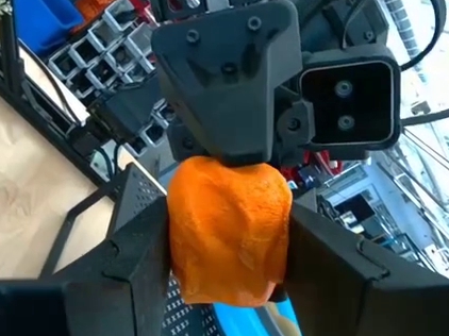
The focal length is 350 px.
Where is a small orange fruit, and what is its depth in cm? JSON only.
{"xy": [229, 201], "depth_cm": 8.8}
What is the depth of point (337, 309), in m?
0.067
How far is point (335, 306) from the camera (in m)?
0.068
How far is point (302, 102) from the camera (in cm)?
17.0
